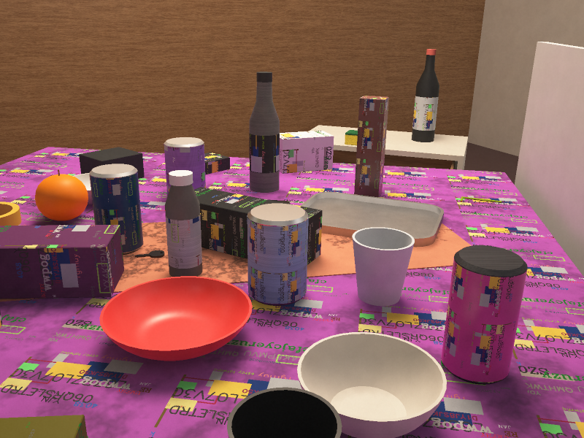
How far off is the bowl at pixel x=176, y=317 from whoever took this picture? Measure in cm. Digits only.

64

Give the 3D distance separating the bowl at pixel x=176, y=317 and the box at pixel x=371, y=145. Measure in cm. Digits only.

57

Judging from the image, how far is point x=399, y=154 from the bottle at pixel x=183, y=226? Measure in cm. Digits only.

118

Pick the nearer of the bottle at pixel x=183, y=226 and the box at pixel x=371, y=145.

bottle

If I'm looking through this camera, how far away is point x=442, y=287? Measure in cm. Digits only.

73

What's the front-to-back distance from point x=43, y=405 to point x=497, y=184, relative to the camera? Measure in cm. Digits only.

70

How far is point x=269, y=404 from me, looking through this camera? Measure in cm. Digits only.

41

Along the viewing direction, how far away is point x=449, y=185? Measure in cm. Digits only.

119

